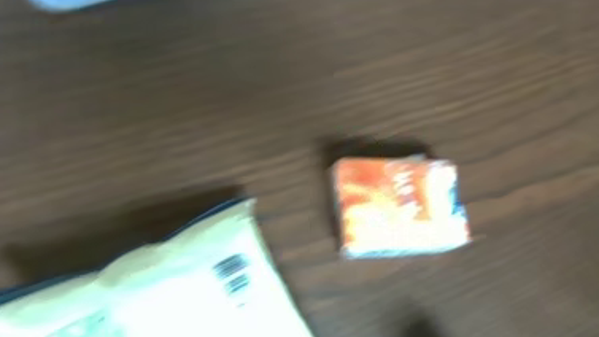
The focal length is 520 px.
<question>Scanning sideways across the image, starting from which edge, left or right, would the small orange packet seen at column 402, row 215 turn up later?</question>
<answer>left</answer>
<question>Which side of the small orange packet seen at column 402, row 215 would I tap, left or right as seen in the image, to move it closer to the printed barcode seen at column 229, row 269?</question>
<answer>right</answer>
